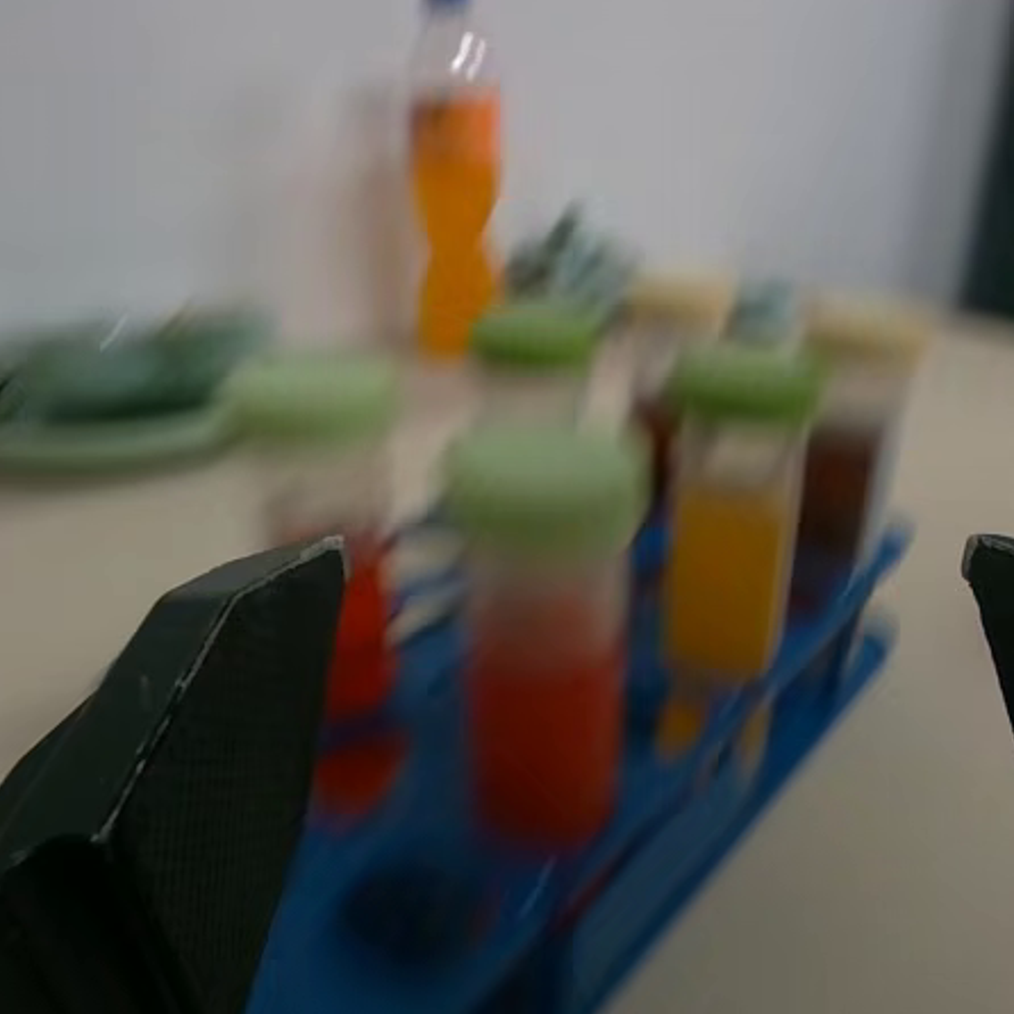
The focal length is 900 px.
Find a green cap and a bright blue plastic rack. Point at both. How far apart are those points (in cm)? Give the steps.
Green cap: pixel (530, 487), depth: about 13.8 cm
Bright blue plastic rack: pixel (419, 924), depth: about 14.9 cm
Gap across the image: about 7.6 cm
Depth gap = 14.9 - 13.8 = 1.1 cm
Total distance = sqrt(gap across the image^2 + depth gap^2) = sqrt(7.6^2 + 1.1^2) = 7.7 cm
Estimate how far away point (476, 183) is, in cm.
60.2
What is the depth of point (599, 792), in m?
0.167
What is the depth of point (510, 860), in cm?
16.1
